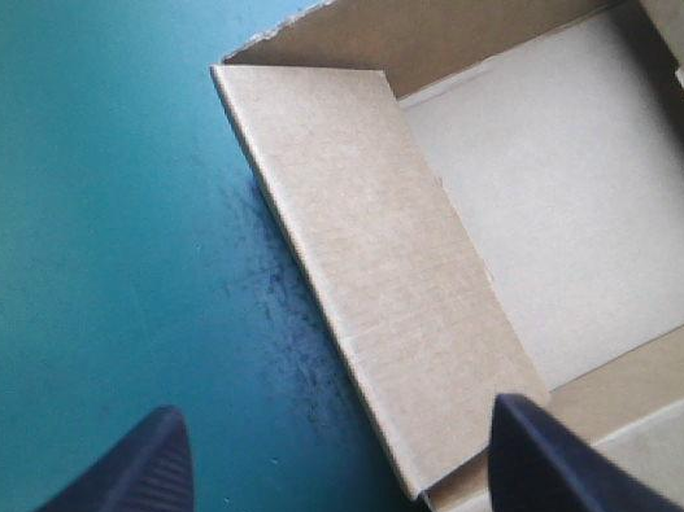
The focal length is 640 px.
The box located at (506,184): left or right of the hand?
The box? right.
What's the along-axis gap between the gripper tips and the box (mm)?
230 millimeters forward.
